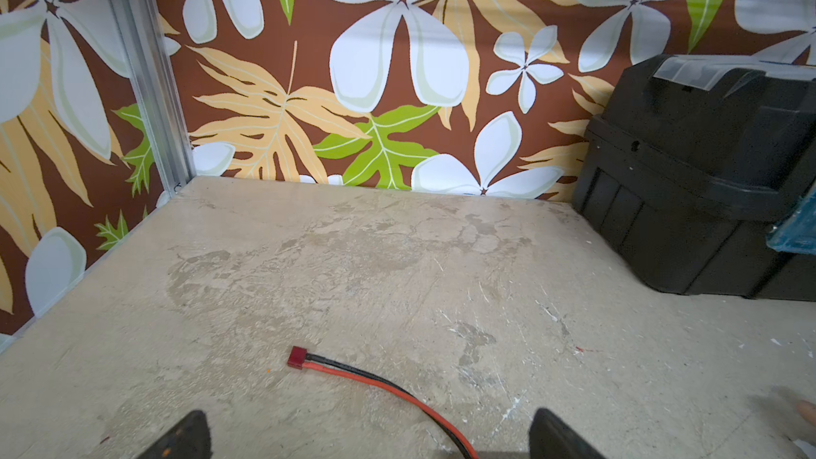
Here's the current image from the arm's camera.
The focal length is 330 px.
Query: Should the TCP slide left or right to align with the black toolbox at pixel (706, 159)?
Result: Right for the black toolbox at pixel (706, 159).
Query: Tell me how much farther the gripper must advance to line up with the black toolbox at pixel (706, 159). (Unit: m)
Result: Around 0.21 m forward.
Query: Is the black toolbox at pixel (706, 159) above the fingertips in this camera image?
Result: Yes.
